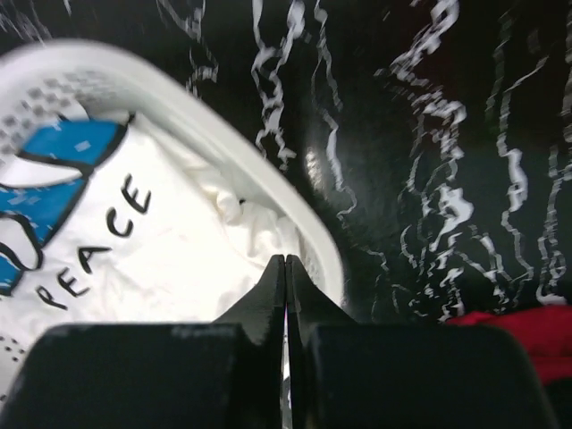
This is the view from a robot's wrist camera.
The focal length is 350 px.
Is the point at column 206, row 264 nearer to the camera than the point at column 96, row 90, or the other way round? Answer: The point at column 96, row 90
Between the white t-shirt at column 116, row 241 and the point at column 450, row 14, what's the distance? Answer: 0.297 m
If I'm looking through this camera, how far away is the point at column 450, row 14? Answer: 0.248 m
How far is the point at column 206, row 264 from the point at column 375, row 79? Answer: 0.188 m
